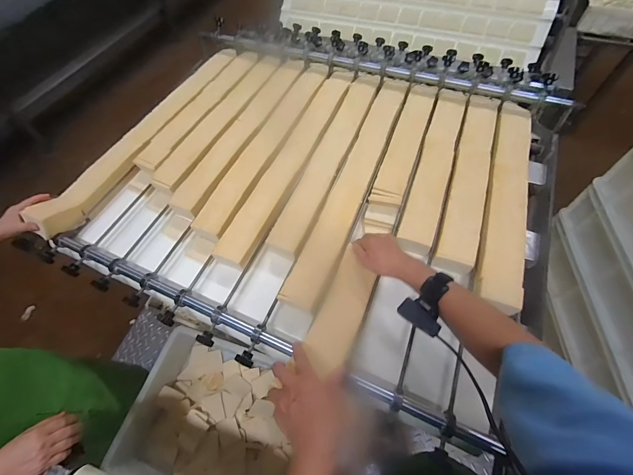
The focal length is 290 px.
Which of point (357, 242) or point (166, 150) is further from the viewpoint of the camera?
point (166, 150)

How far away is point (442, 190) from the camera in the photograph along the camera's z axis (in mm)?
700

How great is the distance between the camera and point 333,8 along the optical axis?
1.363 meters

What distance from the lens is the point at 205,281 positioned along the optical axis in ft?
2.228

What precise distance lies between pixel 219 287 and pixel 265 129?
48.3cm

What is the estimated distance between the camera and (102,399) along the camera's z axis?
803mm

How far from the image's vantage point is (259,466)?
0.836m

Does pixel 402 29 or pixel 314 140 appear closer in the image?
pixel 314 140

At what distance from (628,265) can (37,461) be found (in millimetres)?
1283

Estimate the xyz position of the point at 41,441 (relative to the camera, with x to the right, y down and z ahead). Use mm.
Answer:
(-512, 379, 547)

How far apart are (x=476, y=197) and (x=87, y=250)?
3.078 ft

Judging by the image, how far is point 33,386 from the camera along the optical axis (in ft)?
2.151

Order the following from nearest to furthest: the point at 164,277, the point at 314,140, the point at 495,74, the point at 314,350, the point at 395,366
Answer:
the point at 314,350, the point at 395,366, the point at 164,277, the point at 314,140, the point at 495,74

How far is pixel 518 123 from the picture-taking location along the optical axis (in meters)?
0.811

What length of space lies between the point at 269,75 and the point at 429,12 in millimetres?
780

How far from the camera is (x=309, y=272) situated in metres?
0.627

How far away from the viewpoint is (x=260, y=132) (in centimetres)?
87.1

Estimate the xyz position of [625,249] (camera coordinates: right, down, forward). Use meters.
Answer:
(0.719, 0.029, 0.683)

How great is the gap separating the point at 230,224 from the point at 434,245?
48.0 centimetres

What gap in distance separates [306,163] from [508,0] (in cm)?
117.2

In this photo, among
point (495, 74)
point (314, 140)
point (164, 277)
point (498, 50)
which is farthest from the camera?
point (498, 50)

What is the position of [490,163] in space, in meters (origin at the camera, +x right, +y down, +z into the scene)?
(0.439, -0.186, 0.744)

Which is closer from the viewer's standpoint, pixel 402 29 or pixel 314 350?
pixel 314 350
